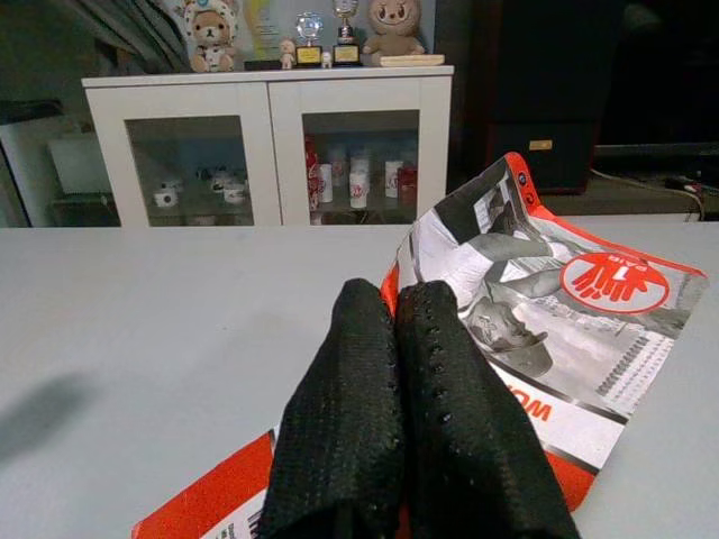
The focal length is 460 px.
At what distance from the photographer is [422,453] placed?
61 millimetres

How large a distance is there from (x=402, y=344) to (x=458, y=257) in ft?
0.231

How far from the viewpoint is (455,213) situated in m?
0.147

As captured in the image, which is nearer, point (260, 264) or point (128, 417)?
point (128, 417)

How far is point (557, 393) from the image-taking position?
0.397 feet

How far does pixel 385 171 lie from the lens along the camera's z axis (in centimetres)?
94.0

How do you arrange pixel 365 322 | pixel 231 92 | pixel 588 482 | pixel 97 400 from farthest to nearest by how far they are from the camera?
pixel 231 92, pixel 97 400, pixel 588 482, pixel 365 322

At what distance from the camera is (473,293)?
139mm

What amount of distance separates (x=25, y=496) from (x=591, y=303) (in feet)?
0.869

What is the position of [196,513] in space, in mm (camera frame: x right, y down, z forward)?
(-35, 53, 97)

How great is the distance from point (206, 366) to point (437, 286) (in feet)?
0.821

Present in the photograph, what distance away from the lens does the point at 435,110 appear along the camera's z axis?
0.866 meters

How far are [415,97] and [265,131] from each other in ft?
0.978

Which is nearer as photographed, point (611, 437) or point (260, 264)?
point (611, 437)

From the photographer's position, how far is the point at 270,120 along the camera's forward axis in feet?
2.917

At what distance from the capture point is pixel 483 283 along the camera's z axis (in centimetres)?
14.2

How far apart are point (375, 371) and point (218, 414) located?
223 mm

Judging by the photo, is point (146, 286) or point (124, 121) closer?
point (146, 286)

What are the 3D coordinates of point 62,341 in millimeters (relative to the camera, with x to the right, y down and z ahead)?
(-219, 57, 334)

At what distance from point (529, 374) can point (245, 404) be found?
7.47 inches

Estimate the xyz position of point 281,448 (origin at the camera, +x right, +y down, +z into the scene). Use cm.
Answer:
(-1.1, 2.5, 6.2)

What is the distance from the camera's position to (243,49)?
107.4 cm

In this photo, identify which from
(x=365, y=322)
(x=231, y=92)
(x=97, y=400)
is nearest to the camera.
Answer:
(x=365, y=322)
